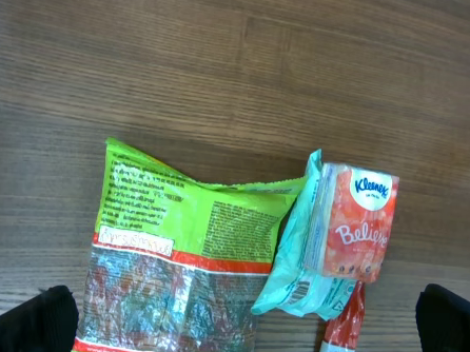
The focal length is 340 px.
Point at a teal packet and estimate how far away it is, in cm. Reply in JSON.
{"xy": [300, 292], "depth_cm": 24.7}
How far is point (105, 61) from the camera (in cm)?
23.9
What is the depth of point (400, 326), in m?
0.316
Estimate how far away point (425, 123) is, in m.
0.313
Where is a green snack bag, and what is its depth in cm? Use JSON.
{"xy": [185, 234], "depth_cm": 23.0}
